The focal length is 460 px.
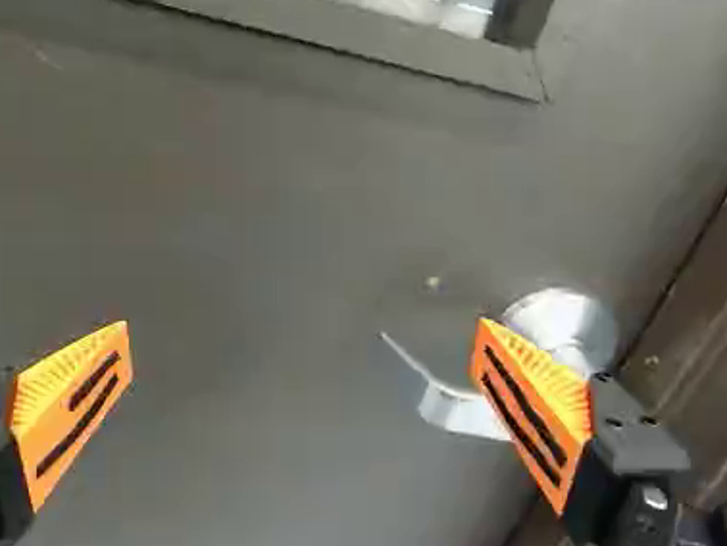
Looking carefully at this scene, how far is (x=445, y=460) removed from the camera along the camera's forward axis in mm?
367

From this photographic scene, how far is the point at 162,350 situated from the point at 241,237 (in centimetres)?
9.1

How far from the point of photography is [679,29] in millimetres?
247

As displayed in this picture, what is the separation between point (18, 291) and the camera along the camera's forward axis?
0.237m

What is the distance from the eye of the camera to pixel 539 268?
0.987 feet

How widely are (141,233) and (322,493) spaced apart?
0.787 ft

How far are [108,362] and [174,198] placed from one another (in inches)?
4.00

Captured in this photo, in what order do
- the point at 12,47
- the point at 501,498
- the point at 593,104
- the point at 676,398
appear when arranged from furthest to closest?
the point at 501,498 → the point at 676,398 → the point at 593,104 → the point at 12,47

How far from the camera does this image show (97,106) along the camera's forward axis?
203 millimetres

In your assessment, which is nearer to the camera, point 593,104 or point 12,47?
point 12,47

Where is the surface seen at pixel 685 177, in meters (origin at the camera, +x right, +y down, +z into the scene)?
(0.184, -0.057, 0.290)

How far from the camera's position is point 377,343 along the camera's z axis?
0.303m

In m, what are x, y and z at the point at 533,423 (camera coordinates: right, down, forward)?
(0.051, 0.045, 0.154)

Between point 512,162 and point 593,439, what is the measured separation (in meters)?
0.169

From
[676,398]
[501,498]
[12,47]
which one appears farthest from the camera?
[501,498]

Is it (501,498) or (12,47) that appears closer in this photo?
(12,47)

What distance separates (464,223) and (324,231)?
0.268 ft

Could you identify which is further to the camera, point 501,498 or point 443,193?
point 501,498

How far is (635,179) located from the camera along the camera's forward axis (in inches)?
11.19

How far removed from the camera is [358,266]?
274mm

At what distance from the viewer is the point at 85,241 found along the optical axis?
0.760 feet

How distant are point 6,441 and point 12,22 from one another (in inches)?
7.45

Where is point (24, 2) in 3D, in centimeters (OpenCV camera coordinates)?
(-15.5, -12.3, 17.7)
